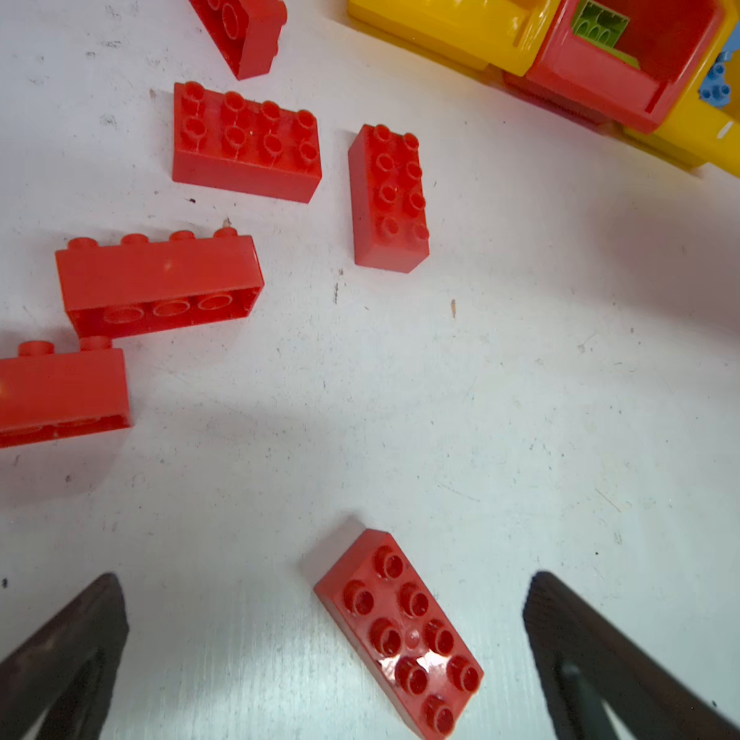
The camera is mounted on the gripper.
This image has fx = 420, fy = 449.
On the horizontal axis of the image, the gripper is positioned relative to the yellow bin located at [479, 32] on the left.
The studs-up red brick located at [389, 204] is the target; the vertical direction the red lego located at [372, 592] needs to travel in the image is up.
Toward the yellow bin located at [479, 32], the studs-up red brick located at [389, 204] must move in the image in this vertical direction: up.
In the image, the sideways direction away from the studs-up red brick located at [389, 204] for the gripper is left.
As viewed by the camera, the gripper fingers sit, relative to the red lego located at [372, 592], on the left.
